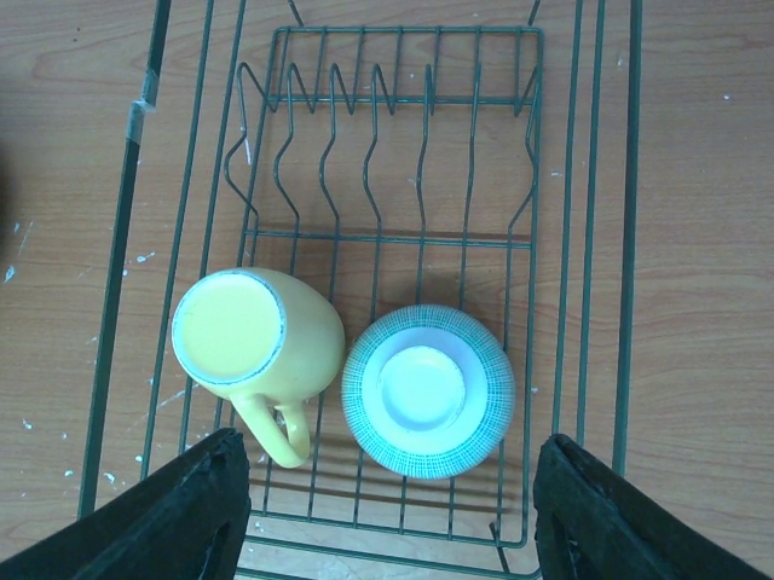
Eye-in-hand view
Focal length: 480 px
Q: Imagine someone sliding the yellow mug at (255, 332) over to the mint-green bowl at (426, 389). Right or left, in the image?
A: right
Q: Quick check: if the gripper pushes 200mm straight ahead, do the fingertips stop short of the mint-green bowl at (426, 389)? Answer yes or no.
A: no
